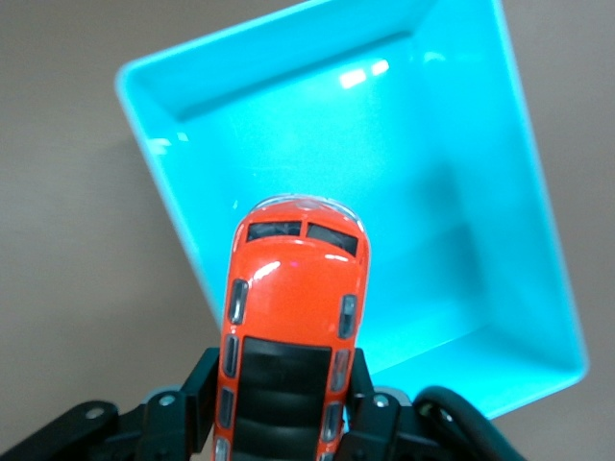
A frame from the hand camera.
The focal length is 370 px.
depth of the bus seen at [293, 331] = 11.1 cm
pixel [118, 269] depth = 32.7 cm
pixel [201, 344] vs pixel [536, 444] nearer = pixel [201, 344]
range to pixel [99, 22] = 29.8 cm
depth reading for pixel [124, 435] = 10.6 cm
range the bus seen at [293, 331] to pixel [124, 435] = 5.7 cm
